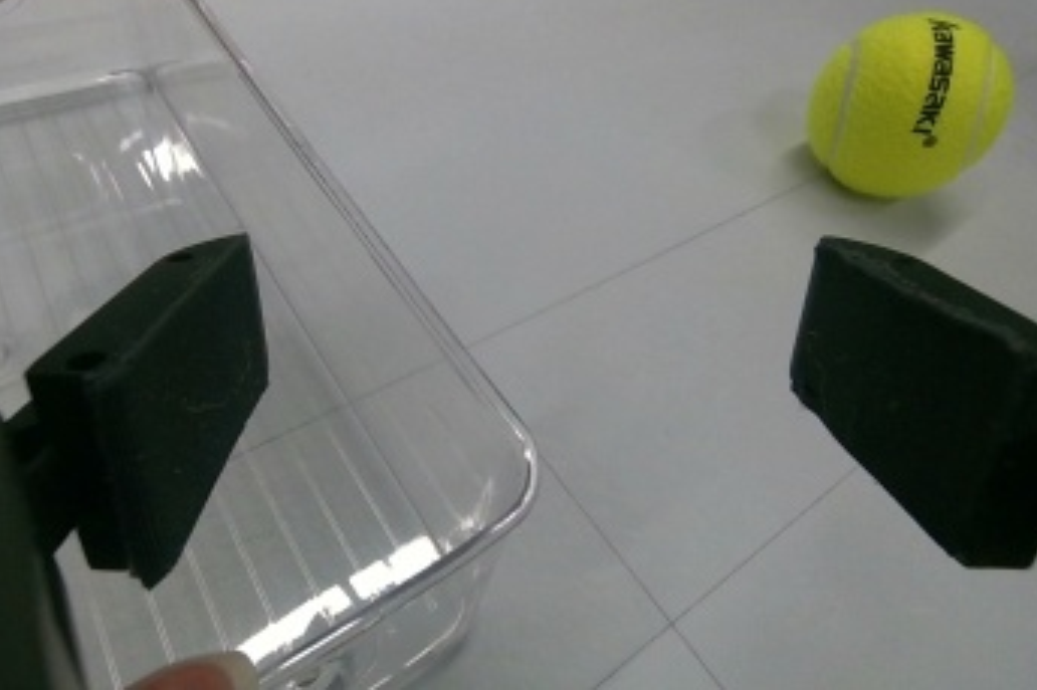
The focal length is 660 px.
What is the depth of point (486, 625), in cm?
14.6
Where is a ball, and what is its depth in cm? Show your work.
Position in the image: (914, 103)
Opposite edges: (850, 44), (972, 165)
Apparent size = sqrt((972 - 850)^2 + (165 - 44)^2) = 172 px
True size ≈ 6.2 cm
Distance = focal length * true size / apparent size = 660 * 6.2 / 172 = 23.8 cm
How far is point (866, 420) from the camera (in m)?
0.085
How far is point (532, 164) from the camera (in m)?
0.252
